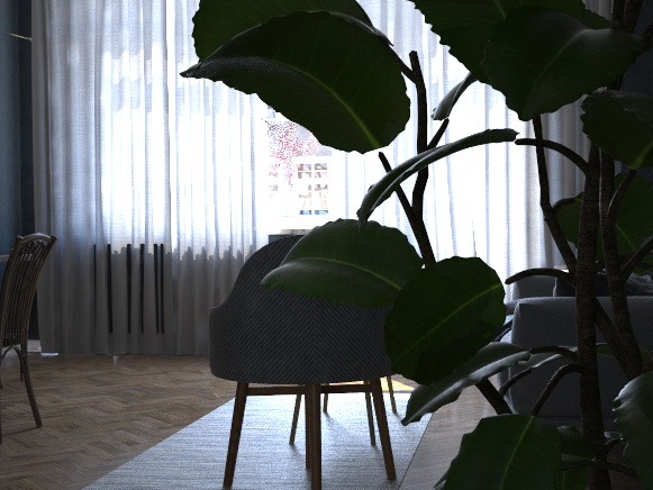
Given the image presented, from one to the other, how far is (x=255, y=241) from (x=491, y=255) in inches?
60.4

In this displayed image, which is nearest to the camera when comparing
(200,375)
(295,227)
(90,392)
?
(90,392)

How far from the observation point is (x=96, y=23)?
22.1 feet

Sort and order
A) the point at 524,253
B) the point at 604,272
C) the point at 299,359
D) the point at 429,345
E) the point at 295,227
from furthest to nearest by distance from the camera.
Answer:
the point at 295,227, the point at 524,253, the point at 604,272, the point at 299,359, the point at 429,345

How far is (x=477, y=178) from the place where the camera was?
6.29 metres

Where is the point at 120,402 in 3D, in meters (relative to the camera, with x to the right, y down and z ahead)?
(-0.98, 0.76, 4.86)

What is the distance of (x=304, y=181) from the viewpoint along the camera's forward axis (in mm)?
6910

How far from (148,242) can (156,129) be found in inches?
29.5

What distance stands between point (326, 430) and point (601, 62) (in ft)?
11.4

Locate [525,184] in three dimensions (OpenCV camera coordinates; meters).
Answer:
(1.26, -0.38, 6.25)

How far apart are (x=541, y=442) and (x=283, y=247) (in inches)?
87.5

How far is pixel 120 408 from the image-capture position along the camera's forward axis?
15.4 ft

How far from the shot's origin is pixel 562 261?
6.21 meters

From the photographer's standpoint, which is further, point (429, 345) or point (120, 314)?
point (120, 314)

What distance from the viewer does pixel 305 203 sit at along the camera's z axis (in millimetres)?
6911

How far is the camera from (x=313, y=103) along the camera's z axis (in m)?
0.89

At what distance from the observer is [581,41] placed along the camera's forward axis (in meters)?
0.75

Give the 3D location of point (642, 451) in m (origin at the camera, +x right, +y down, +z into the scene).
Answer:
(0.20, 0.13, 0.63)

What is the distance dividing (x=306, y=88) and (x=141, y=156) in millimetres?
6038

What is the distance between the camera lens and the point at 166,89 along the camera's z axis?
6650mm

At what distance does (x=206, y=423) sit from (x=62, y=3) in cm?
366

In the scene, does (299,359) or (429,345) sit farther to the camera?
(299,359)

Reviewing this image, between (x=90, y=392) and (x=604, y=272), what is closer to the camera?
(x=604, y=272)
